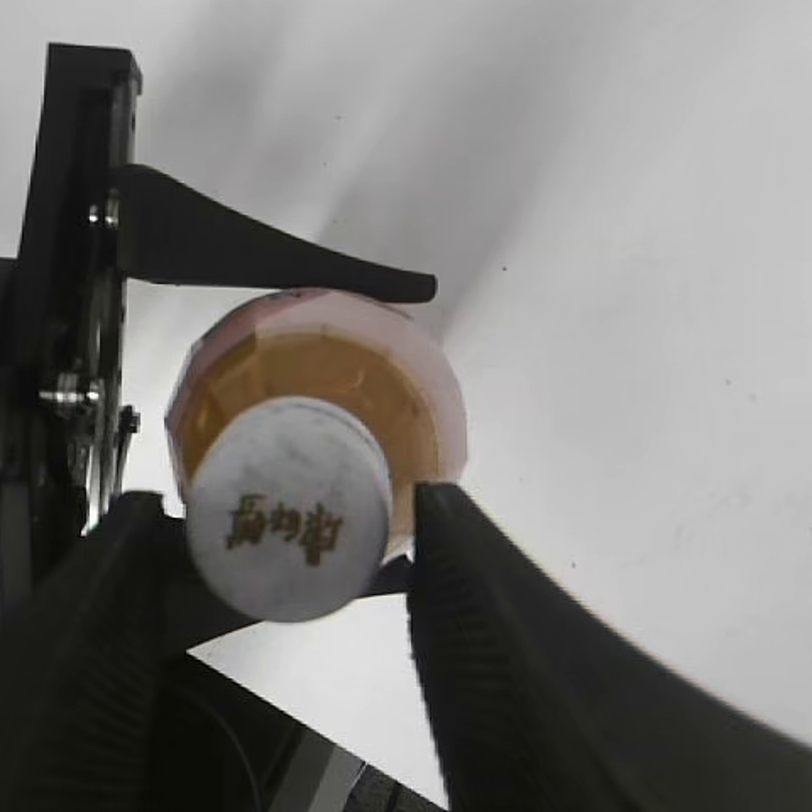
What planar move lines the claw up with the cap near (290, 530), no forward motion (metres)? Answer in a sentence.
0.000 meters to the right and 0.011 meters up should do it.

